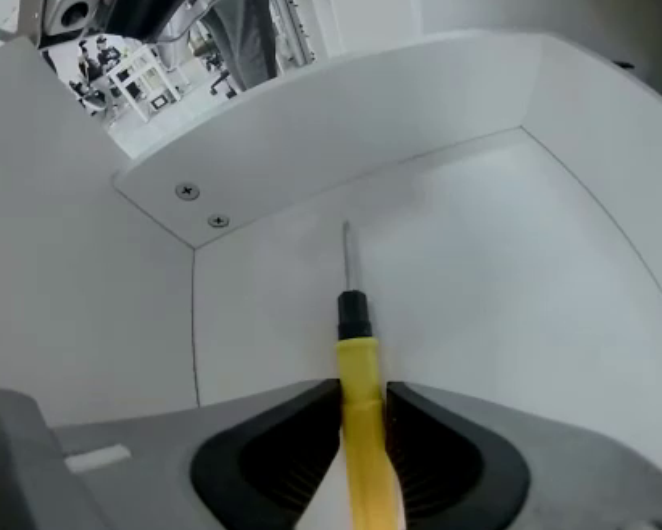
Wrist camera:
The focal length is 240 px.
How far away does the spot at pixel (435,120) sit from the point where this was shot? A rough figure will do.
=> 13 centimetres.
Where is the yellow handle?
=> Between the black gripper fingers.
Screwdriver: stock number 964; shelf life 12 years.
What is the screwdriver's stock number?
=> The screwdriver's stock number is 964.
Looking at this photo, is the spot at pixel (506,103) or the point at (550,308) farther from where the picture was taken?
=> The spot at pixel (506,103).
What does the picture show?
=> A gripper with black fingers holds a yellow-handled screwdriver over a white surface with raised white walls, with part of a room visible at the top left.
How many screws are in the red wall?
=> The wall is white, not red, and two screws are visible in it.
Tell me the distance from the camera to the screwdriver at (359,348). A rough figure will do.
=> 11 centimetres.
